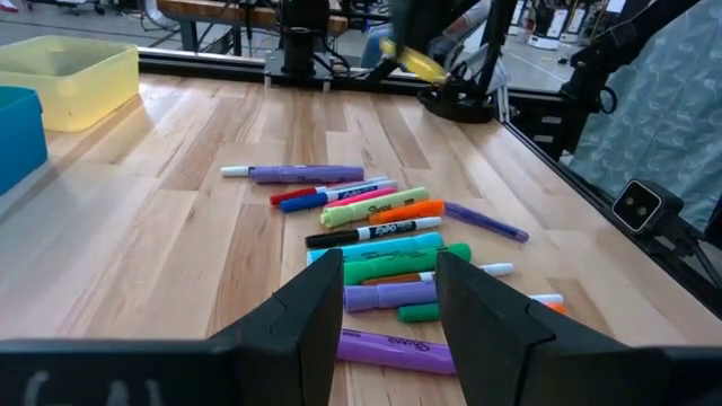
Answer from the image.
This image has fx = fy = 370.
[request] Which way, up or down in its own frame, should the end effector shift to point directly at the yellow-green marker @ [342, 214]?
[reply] Down
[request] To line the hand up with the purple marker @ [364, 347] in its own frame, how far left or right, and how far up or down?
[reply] Left: 0.4 in, down: 4.2 in
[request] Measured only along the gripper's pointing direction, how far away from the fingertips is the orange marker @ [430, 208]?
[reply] Approx. 10.3 in
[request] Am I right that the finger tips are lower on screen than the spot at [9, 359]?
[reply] No
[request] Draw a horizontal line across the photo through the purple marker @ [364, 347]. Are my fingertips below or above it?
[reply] Above
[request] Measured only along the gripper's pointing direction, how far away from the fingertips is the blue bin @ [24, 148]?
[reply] Approx. 9.8 in
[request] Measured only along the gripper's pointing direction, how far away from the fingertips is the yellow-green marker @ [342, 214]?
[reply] Approx. 9.0 in
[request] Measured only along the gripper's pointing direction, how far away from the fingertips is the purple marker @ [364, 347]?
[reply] Approx. 3.5 in
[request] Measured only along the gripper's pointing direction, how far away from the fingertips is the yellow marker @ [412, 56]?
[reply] Approx. 8.2 in
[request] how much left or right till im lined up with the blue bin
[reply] Left: 13.3 in
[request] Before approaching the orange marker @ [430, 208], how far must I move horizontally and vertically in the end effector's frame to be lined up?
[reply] Right: 2.3 in, down: 3.0 in
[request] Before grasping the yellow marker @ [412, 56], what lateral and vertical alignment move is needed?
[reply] Right: 1.1 in, up: 2.7 in
